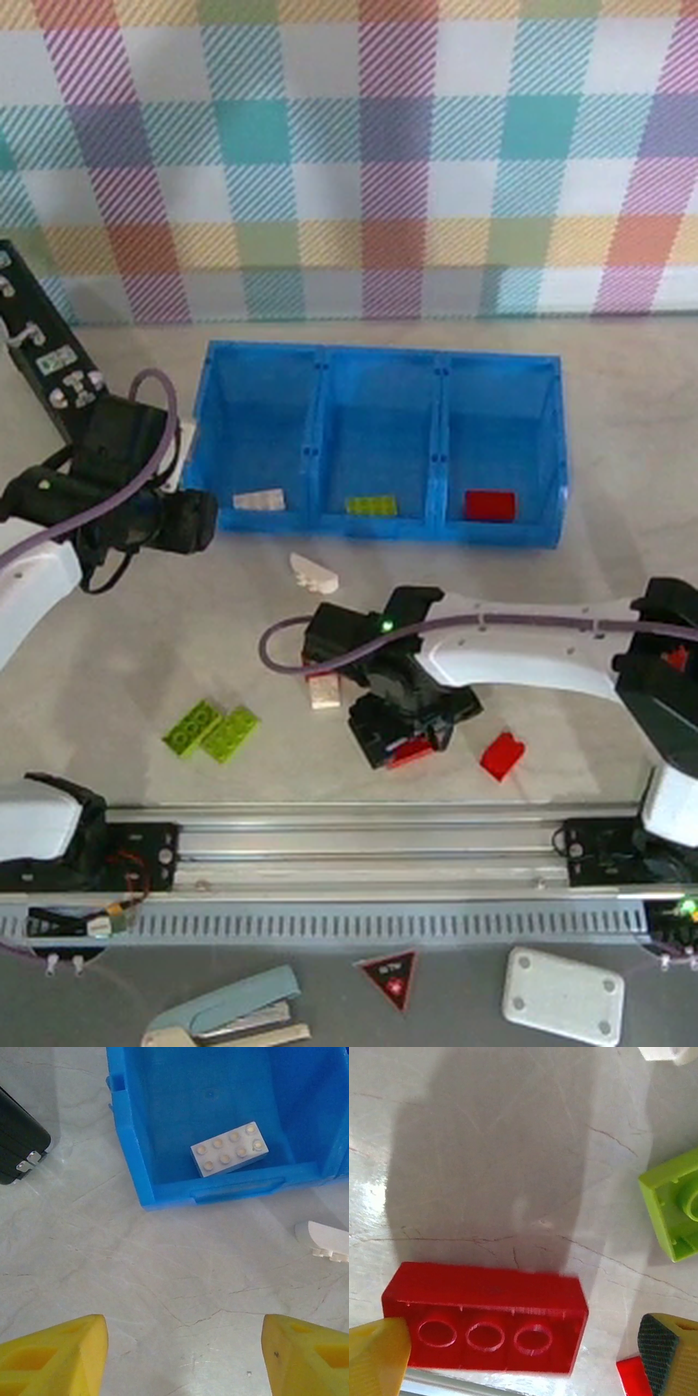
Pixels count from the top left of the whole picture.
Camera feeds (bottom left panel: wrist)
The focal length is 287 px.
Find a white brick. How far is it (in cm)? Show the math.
Pixel: (231, 1149)
Opposite edges: (197, 1164), (262, 1137)
Apparent span = sqrt((262 - 197)^2 + (1164 - 1137)^2) = 70 px
True span: about 6.4 cm
Distance = focal length * true span / apparent span = 287 * 6.4 / 70 = 26.2 cm
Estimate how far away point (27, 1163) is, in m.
0.255
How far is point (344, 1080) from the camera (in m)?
0.171
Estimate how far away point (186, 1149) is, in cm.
27.7
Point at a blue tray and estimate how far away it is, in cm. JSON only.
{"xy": [244, 1185], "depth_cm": 22.1}
